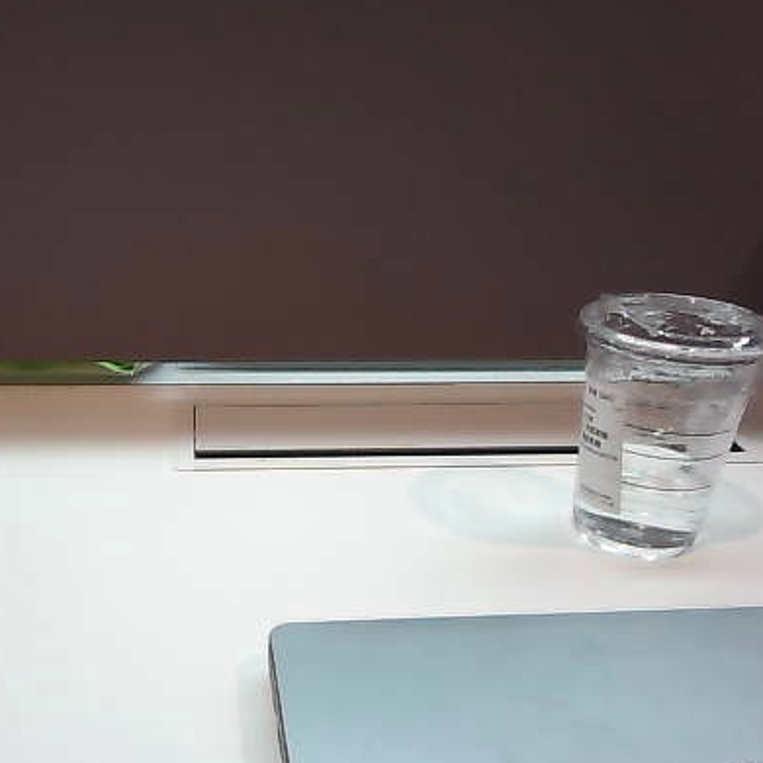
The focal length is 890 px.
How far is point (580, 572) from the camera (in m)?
0.460
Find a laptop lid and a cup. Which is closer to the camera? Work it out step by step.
Laptop lid: pixel (693, 750), depth ≈ 31.6 cm
Cup: pixel (675, 362), depth ≈ 41.7 cm
Compare the depths: 31.6 < 41.7
Closer: laptop lid
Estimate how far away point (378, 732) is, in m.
0.319
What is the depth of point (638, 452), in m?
0.448
